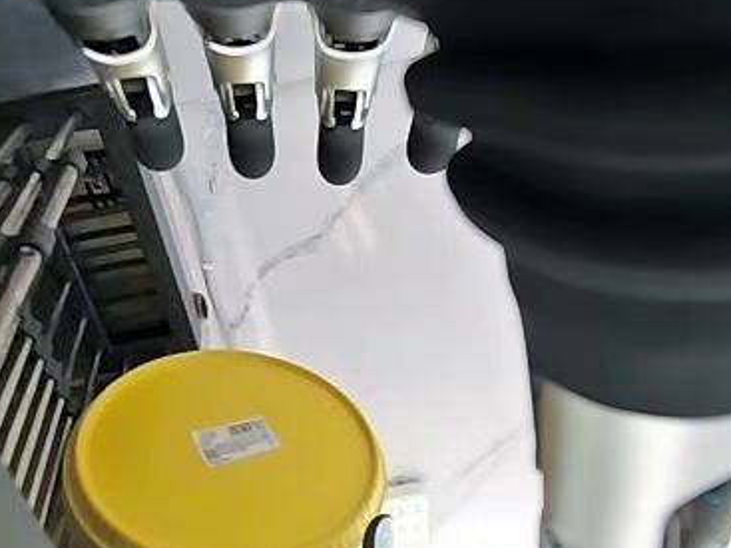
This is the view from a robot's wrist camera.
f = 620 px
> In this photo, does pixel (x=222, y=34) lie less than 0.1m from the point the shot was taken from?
nope
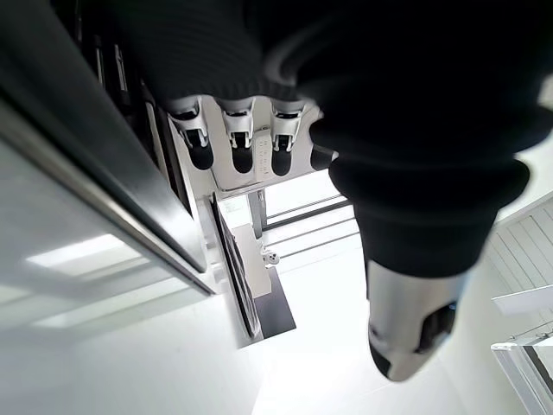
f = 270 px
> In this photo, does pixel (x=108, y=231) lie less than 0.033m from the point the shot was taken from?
nope
